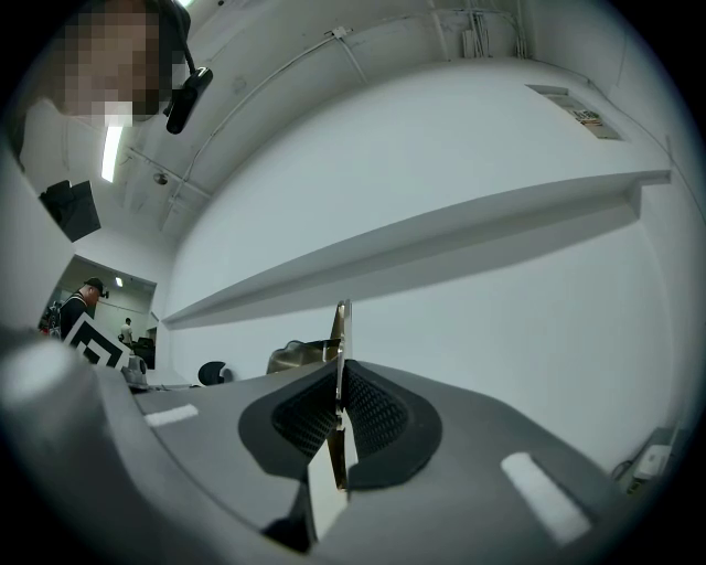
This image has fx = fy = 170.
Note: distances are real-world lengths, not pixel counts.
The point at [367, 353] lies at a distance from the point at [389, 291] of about 22.4 cm.
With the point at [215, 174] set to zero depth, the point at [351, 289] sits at -96.3 cm.
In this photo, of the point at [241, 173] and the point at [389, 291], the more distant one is the point at [241, 173].
